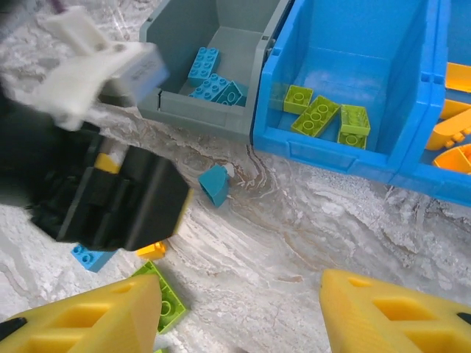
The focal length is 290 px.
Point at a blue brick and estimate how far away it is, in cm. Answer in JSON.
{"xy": [92, 260], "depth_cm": 30.1}
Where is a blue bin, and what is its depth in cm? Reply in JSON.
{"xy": [363, 53], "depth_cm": 42.4}
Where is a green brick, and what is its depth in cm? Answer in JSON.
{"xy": [316, 118], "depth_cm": 36.1}
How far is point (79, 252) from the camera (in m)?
0.302
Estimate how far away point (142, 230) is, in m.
0.169
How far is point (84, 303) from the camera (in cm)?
7.1
